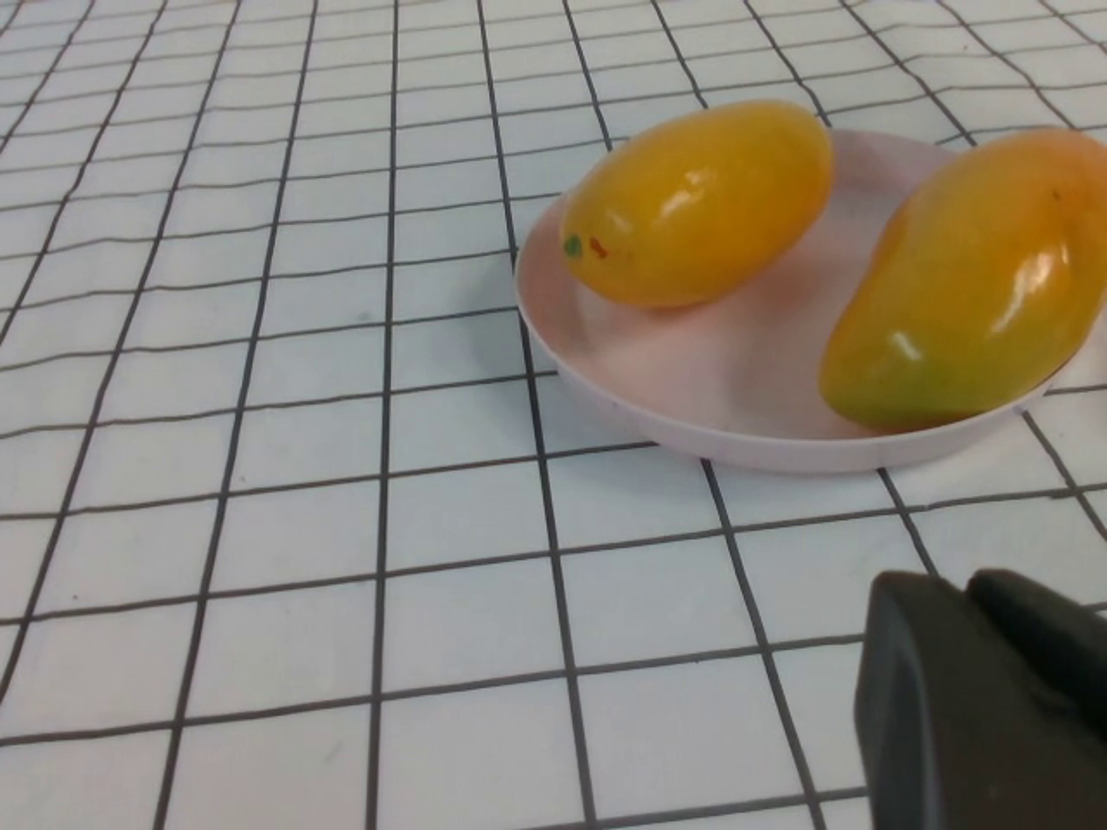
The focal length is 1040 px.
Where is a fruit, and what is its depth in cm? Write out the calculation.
Location: (710, 194)
Edges: (653, 128), (747, 279)
Span in pixels = sqrt((747 - 653)^2 + (279 - 128)^2) = 178 px
Physical span: about 5.7 cm
Distance from the camera = focal length * physical span / span in pixels = 1040 * 5.7 / 178 = 33.3 cm
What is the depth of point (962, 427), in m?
0.283
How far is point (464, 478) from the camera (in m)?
0.315
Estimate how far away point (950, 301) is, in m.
0.277
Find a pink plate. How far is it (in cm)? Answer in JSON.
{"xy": [713, 381], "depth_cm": 33.4}
